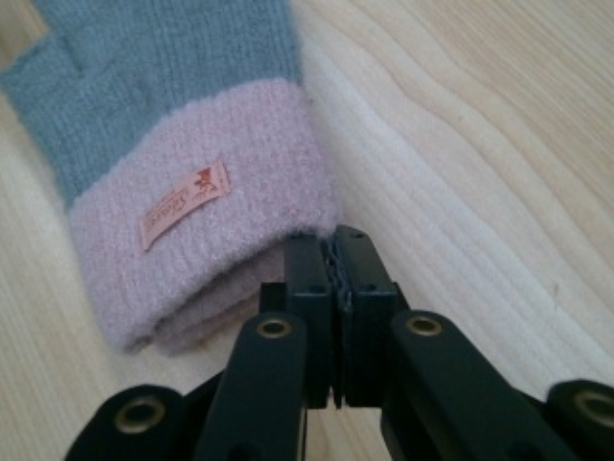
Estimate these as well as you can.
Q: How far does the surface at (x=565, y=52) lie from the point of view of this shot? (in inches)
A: 7.3 in
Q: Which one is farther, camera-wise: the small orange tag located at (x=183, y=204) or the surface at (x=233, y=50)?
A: the surface at (x=233, y=50)
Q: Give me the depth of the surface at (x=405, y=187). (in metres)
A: 0.167 m
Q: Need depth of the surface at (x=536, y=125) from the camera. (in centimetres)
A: 17.5 cm
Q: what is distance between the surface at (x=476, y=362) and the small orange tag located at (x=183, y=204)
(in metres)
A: 0.101 m
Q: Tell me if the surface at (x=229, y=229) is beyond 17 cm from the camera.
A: no
